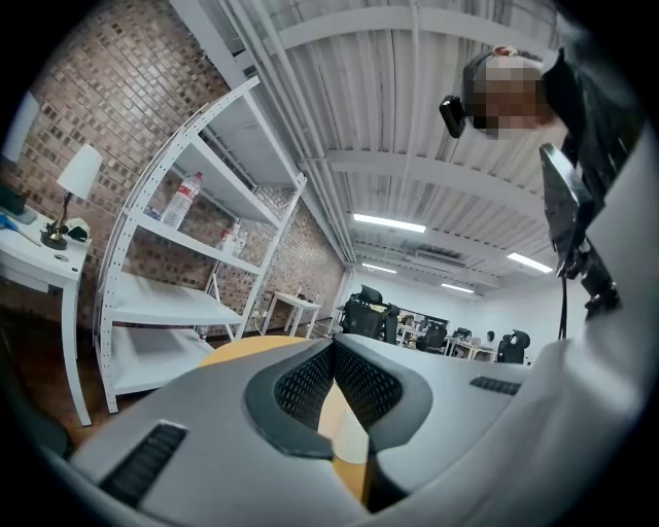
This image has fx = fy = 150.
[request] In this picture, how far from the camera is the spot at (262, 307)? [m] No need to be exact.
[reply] 2.1 meters
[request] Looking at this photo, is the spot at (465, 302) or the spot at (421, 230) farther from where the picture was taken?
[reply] the spot at (465, 302)
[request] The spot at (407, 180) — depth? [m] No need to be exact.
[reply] 2.0 meters
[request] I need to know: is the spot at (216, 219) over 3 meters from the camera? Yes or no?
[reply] no
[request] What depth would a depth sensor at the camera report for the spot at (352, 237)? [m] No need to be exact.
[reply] 4.6 meters
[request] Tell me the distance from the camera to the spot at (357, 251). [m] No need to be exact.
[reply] 4.7 meters
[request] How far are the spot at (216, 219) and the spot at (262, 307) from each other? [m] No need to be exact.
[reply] 1.4 meters
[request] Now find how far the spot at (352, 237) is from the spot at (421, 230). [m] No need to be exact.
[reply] 2.6 meters
